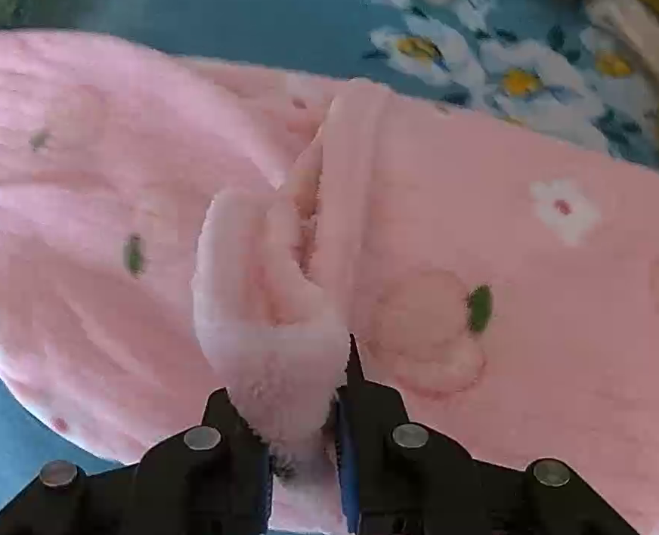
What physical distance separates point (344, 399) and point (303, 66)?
19.9 centimetres

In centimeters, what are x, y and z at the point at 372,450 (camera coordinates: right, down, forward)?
(0.8, 3.4, 8.3)

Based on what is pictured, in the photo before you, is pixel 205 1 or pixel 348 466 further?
pixel 205 1

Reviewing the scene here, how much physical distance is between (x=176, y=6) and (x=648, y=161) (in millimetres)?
302

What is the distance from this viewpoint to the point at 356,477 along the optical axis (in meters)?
0.077

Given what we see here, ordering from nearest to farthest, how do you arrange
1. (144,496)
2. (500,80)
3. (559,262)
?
(144,496), (559,262), (500,80)

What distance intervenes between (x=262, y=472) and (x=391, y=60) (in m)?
0.221

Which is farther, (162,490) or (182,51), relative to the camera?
(182,51)

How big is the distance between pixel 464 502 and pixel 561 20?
0.276 meters

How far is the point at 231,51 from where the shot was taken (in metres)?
0.244

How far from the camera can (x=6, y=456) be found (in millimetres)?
216

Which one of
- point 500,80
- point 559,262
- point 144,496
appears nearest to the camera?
point 144,496

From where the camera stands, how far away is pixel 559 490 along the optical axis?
68mm

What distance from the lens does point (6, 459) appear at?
0.707ft

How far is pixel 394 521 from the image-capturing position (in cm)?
7.1

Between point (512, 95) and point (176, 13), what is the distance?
0.688ft

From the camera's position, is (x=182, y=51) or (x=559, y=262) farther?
(x=182, y=51)

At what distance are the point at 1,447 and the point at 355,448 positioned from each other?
254 mm

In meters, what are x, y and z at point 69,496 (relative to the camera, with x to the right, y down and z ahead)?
(-0.043, 0.040, 0.063)

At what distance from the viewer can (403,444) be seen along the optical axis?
8.0 cm

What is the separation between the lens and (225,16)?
249 mm

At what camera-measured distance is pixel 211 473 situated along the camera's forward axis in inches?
3.01

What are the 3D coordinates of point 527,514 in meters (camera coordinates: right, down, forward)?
(0.034, 0.043, 0.067)
